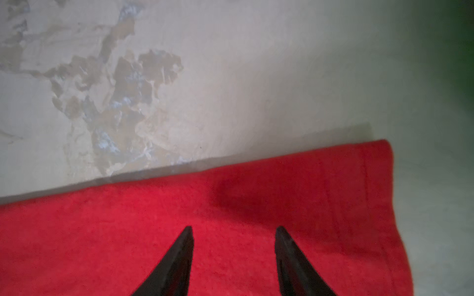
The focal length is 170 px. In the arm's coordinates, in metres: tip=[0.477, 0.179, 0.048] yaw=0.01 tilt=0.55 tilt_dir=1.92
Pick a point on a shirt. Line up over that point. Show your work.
Shirt: at (230, 205)
Spot straight below the gripper: (238, 224)
Offset right in the picture ~ -0.006 m
Offset up in the picture ~ 0.012 m
Picture right, in the arm's axes = (cos(yaw), sin(yaw)) = (cos(0.01), sin(0.01)) = (1.000, 0.010)
Picture up, in the arm's axes = (-sin(yaw), cos(yaw)) = (-0.010, 1.000)
Move = offset right * picture right + offset up * picture up = -0.006 * (1.000, 0.010) + 0.012 * (-0.010, 1.000) = (-0.006, 0.012) m
Target = tip + move = (0.477, 0.179) + (-0.006, 0.012) = (0.471, 0.191) m
Length of the move = sqrt((-0.006)**2 + 0.012**2) = 0.013 m
Lined up before moving (within 0.02 m)? 0.013 < 0.02, so yes
